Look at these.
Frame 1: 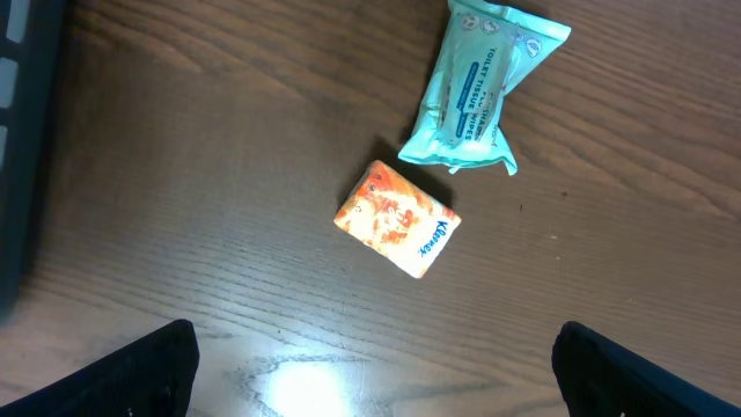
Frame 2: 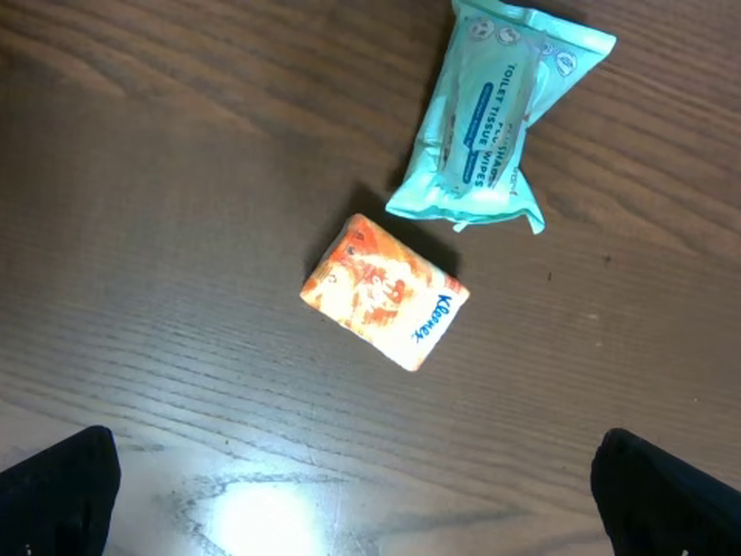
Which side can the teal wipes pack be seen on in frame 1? right
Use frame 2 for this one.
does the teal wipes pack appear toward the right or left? right
